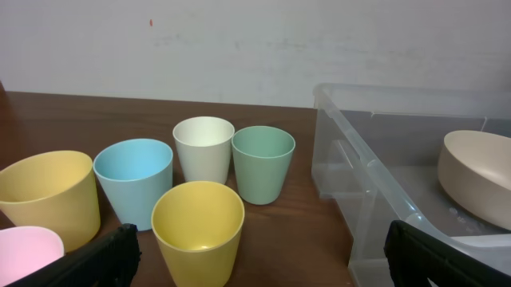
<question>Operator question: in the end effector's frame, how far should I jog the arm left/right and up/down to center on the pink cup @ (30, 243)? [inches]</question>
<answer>6.6 inches left and 3.1 inches down.</answer>
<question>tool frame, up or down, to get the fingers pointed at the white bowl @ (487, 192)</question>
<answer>Down.</answer>
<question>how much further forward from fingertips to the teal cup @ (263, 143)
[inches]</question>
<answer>9.7 inches.</answer>
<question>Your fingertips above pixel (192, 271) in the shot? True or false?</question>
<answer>True.</answer>
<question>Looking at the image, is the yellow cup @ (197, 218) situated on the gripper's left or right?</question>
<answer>Left.</answer>
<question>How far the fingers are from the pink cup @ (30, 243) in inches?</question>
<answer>7.7 inches.</answer>
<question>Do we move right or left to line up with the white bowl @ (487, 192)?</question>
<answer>Right.</answer>
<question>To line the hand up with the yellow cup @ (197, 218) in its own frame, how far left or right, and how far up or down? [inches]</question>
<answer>2.3 inches left and 4.2 inches down.</answer>
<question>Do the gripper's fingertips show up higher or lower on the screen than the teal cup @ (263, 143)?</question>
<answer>Lower.</answer>
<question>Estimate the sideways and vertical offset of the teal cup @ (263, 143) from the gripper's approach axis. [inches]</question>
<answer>0.3 inches right and 3.3 inches down.</answer>
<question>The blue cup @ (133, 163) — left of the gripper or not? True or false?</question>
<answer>True.</answer>
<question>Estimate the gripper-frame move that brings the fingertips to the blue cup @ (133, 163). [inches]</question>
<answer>5.7 inches left, 3.2 inches down and 7.5 inches forward.</answer>
